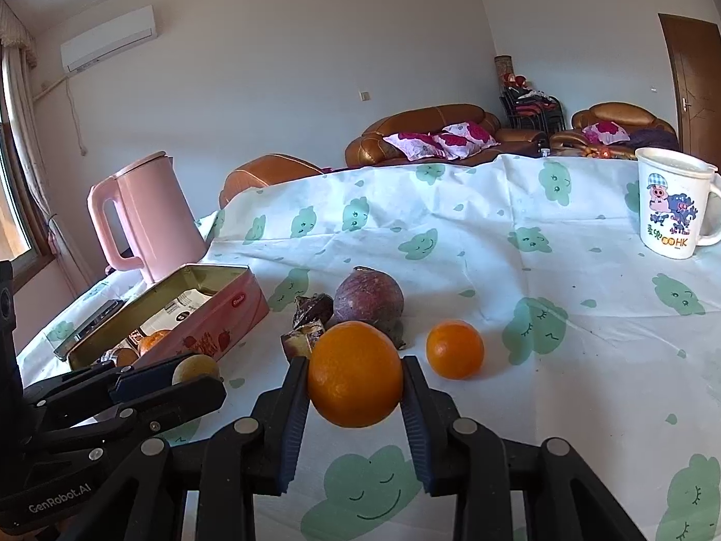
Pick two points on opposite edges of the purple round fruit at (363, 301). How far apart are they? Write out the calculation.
Physical size ~ 4.8 cm
Endpoints: (335, 293), (402, 313)
Size in pixels = sqrt((402 - 335)**2 + (313 - 293)**2) = 70 px
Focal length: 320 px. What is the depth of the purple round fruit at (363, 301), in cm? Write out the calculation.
Depth = focal length * physical size / size in pixels = 320 * 4.8 / 70 = 21.9 cm
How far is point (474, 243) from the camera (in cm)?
30.5
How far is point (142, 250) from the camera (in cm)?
46.9
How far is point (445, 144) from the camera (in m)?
2.50
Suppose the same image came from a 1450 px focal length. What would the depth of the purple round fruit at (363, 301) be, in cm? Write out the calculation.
Depth = focal length * physical size / size in pixels = 1450 * 4.8 / 70 = 99.4 cm
